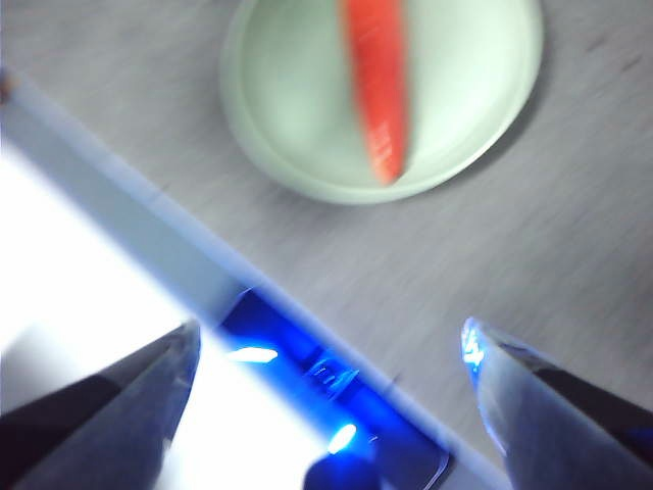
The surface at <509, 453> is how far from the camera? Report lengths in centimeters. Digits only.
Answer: 5.4
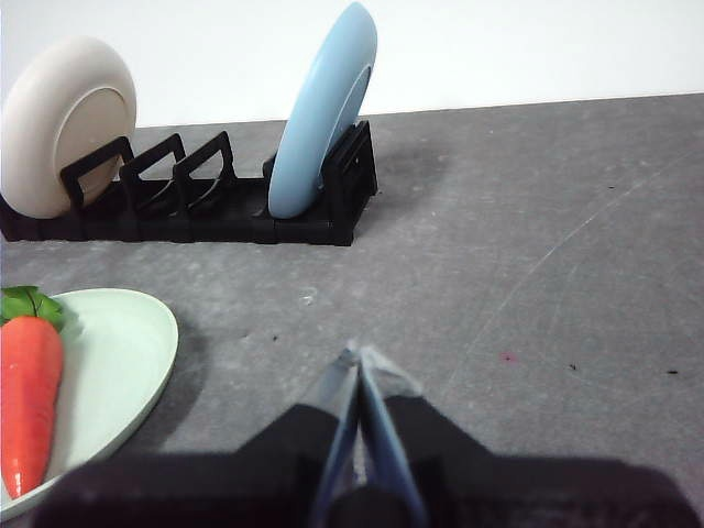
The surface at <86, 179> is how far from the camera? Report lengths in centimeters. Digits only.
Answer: 52.9
